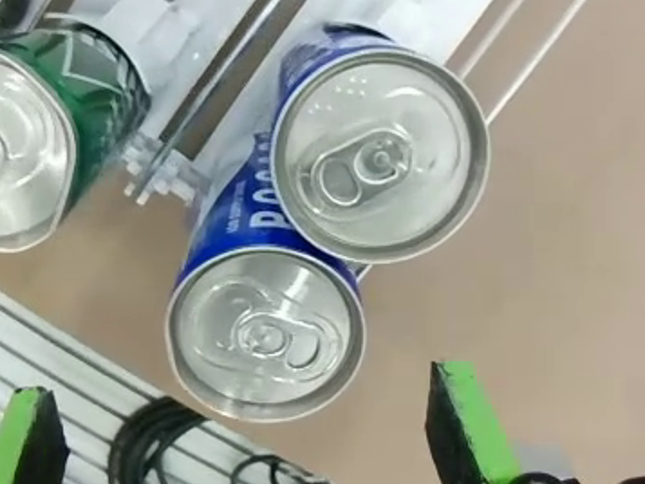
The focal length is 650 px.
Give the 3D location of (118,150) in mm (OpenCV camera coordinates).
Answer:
(-62, -27, 191)

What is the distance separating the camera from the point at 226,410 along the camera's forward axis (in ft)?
0.555

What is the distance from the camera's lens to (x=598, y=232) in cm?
31.7

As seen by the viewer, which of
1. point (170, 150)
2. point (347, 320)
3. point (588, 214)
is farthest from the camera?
point (588, 214)

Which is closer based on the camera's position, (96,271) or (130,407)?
(96,271)

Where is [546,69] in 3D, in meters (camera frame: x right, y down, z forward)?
(0.104, -0.079, 0.286)

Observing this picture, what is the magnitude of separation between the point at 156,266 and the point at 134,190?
4.0 cm

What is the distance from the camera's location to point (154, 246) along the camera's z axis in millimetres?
302

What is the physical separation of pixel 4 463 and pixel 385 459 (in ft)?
0.929

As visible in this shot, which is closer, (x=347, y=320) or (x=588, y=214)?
(x=347, y=320)

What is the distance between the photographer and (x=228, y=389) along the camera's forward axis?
16.8 cm

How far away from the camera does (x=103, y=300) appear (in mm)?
309

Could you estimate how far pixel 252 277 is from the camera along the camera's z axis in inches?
6.20

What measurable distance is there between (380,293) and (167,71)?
145mm

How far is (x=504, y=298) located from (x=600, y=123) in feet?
0.327

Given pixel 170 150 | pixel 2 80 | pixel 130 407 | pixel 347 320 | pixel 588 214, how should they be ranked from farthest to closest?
1. pixel 130 407
2. pixel 588 214
3. pixel 170 150
4. pixel 347 320
5. pixel 2 80

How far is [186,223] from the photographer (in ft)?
0.979

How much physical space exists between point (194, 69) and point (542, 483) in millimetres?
221

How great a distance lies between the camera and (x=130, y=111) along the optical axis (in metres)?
0.200

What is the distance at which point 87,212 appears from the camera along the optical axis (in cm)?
29.4

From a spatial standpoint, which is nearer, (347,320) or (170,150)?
(347,320)

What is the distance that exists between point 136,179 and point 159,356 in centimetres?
9.3

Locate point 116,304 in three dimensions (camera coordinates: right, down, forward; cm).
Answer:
(-10.0, 3.1, 31.0)
